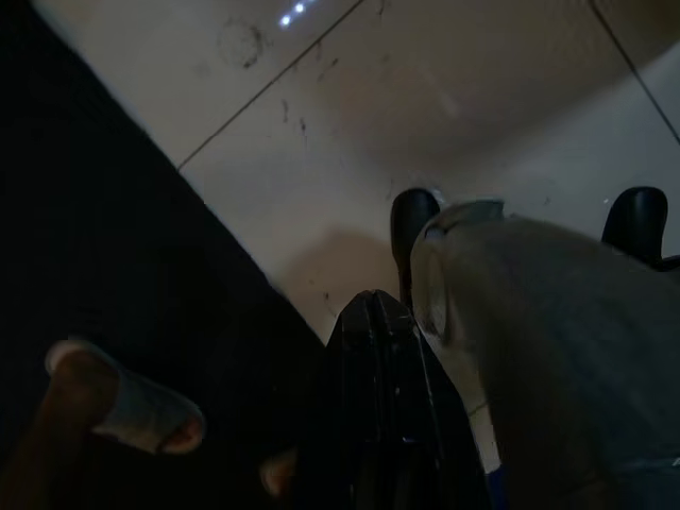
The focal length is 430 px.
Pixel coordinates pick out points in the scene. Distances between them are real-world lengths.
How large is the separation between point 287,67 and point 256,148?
4.43 inches

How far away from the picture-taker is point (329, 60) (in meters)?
0.548

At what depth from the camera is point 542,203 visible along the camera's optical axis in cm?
56.8

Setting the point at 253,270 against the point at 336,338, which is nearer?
the point at 336,338

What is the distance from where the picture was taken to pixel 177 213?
0.590 m

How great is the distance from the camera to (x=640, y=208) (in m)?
0.548

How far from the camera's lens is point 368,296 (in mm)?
104

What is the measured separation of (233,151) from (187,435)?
0.422 m

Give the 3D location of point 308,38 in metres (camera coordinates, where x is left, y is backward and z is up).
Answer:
(0.040, -0.542, 0.281)

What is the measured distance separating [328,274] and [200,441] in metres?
0.340

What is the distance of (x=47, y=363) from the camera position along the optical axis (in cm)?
63.8

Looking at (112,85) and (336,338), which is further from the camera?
(112,85)

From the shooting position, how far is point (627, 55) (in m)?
0.518

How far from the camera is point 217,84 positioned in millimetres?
558

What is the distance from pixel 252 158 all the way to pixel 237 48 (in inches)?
5.59

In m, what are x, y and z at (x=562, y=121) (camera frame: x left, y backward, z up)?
(-0.289, -0.543, 0.175)

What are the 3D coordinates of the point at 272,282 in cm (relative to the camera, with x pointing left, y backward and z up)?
(9.6, -60.9, -3.7)

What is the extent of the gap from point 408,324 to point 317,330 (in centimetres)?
54.4

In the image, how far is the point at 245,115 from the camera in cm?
56.7

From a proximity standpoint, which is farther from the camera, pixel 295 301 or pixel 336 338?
pixel 295 301

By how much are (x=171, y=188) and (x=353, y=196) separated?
0.826 ft
